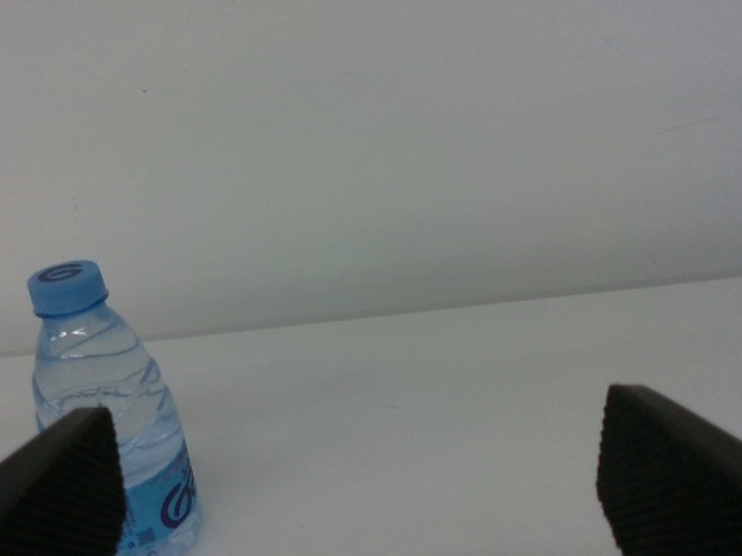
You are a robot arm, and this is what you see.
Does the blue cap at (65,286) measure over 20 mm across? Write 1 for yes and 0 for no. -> 1
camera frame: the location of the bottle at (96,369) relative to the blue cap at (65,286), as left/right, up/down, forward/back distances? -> 15 mm right, 39 mm down, 1 mm back
